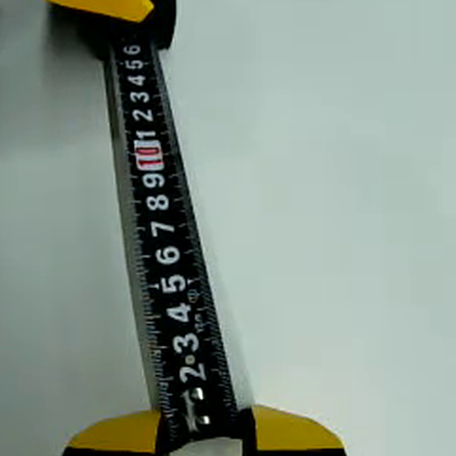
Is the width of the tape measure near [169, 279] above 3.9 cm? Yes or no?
no
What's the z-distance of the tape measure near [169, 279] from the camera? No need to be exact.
12 cm
